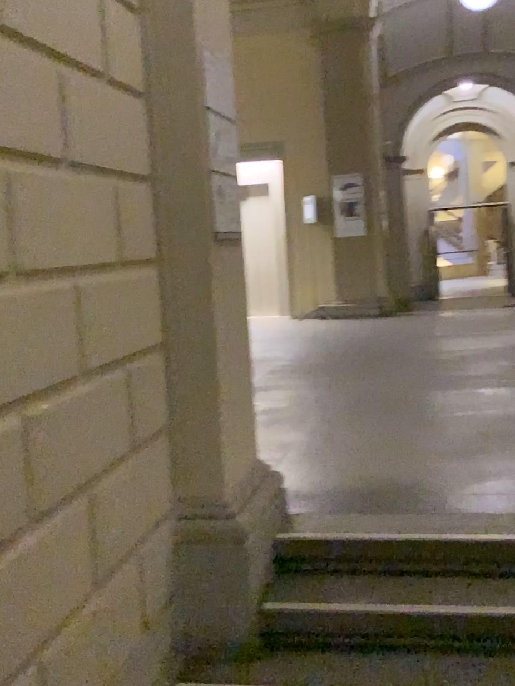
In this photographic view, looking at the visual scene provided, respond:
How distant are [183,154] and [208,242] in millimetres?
328

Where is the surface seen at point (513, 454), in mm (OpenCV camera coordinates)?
(1230, 535, 4298)

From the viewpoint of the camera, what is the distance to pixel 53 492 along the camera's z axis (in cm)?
219

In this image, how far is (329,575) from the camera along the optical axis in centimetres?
333

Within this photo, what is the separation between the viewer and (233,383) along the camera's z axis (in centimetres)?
331

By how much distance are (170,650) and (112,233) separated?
4.55ft

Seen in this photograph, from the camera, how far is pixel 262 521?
11.5 ft

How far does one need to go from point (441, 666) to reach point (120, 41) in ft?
7.31

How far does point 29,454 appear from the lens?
2066 mm

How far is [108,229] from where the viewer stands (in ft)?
8.59

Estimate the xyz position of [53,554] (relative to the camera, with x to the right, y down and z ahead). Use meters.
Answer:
(-0.49, 0.51, 2.19)

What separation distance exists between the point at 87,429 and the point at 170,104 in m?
1.25

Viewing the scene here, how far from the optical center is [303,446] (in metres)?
4.75

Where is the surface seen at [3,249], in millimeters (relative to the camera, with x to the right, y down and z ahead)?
(-562, -206, 1965)

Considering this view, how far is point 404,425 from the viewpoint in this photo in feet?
16.3

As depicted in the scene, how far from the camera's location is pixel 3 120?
6.48 feet
